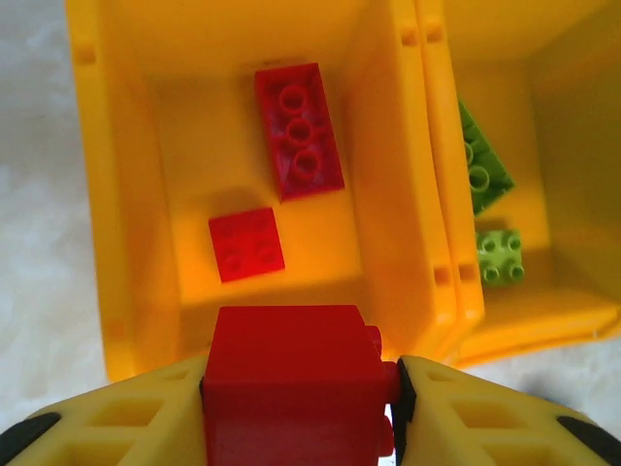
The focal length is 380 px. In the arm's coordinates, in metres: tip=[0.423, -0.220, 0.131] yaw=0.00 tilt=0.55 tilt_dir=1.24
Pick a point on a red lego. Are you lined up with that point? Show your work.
Red lego: pixel (289, 383)
Spot straight below the gripper: (307, 375)
Offset right in the picture ≈ -0.007 m
Offset up in the picture ≈ 0.004 m
Picture right, in the arm's axes = (cos(yaw), sin(yaw)) = (cos(0.00), sin(0.00)) = (1.000, 0.000)
Picture up, in the arm's axes = (-sin(yaw), cos(yaw)) = (0.000, 1.000)
Move = offset right × picture right + offset up × picture up = -0.007 × (1.000, 0.000) + 0.004 × (0.000, 1.000) = (-0.007, 0.004) m
Target = tip + move = (0.423, -0.220) + (-0.007, 0.004) = (0.416, -0.216) m
Distance to move = √((-0.007)² + 0.004²) = 0.008 m
Lined up (within 0.02 m)? 0.008 < 0.02, so yes
